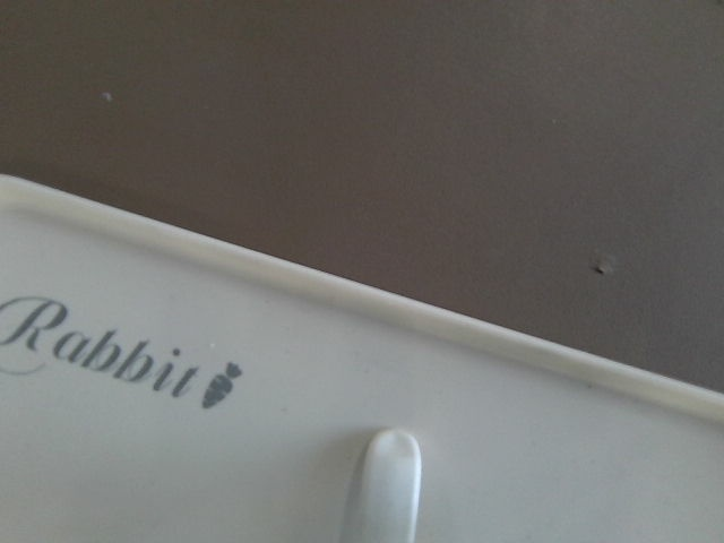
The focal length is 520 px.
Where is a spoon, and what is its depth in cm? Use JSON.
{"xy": [391, 484], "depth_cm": 16.4}
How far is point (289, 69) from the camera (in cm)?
17.3
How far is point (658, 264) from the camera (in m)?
0.166
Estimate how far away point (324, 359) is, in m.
0.169
